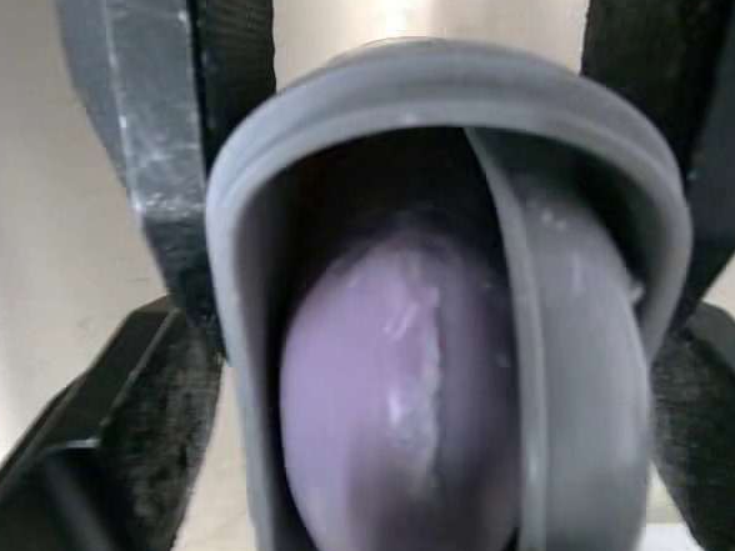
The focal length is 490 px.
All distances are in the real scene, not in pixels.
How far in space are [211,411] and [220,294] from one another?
0.120 feet

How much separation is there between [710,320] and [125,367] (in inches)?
3.13

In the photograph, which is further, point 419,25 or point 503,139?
point 419,25

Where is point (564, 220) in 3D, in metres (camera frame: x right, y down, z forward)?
(0.020, -0.006, 0.049)

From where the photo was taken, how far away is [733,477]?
6.0cm

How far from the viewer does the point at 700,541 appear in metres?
0.066

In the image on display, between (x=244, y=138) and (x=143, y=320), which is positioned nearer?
(x=244, y=138)

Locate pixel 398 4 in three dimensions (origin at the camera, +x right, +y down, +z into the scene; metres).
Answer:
(0.007, -0.060, 0.106)

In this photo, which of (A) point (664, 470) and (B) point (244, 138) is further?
(A) point (664, 470)

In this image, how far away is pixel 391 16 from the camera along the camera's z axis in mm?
107

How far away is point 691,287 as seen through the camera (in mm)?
55

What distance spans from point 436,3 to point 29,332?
4.80 inches

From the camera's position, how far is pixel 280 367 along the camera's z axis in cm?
5.5

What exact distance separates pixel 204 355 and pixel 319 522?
1.30 inches

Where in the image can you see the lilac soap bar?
(391, 392)

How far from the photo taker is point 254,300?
0.050 meters

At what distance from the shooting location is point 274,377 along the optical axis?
0.055 metres

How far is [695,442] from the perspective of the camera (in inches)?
2.61
